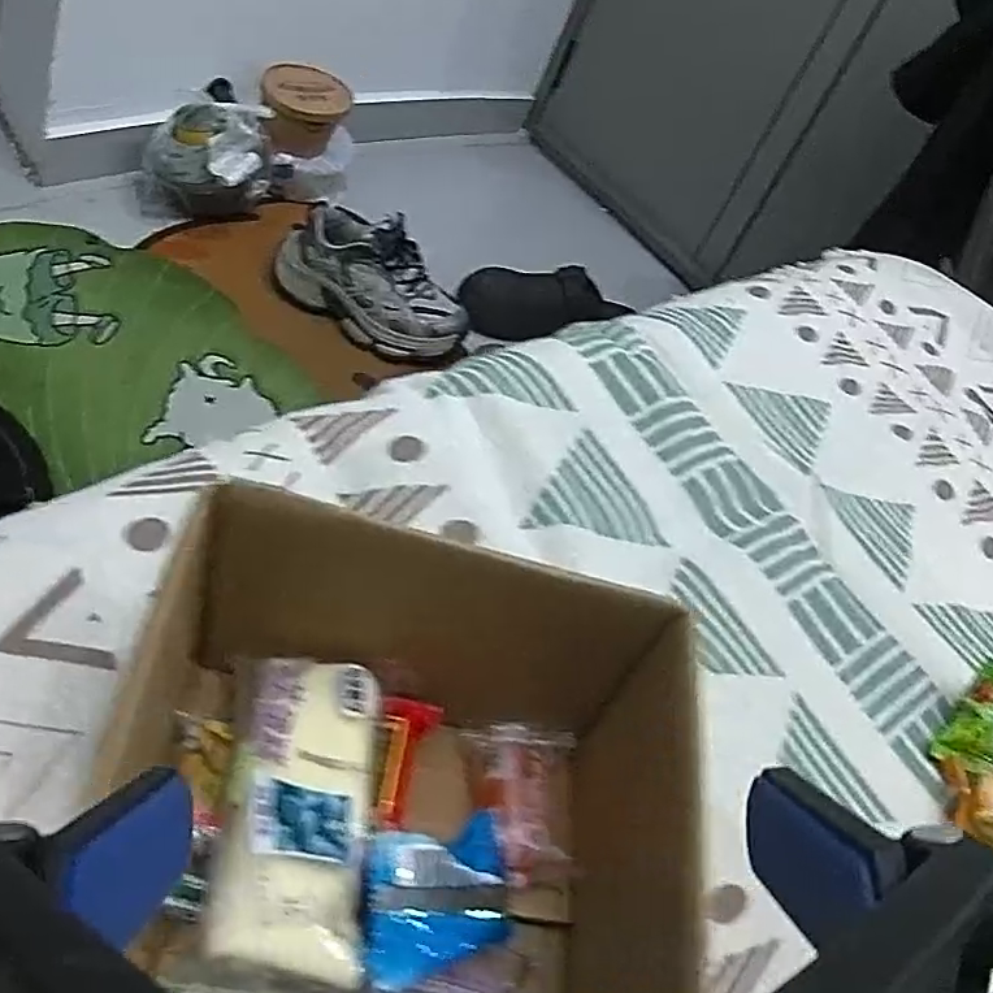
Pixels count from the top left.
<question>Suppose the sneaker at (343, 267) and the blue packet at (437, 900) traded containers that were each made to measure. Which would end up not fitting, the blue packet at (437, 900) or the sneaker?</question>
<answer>the sneaker</answer>
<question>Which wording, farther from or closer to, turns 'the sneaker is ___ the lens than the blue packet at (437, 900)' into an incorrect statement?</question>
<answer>closer to</answer>
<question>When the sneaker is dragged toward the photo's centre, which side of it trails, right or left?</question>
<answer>left</answer>
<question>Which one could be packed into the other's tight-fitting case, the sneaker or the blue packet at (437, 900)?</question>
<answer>the blue packet</answer>
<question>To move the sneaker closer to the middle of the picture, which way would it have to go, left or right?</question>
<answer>right</answer>
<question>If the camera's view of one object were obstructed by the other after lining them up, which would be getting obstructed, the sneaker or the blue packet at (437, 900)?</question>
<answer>the sneaker</answer>
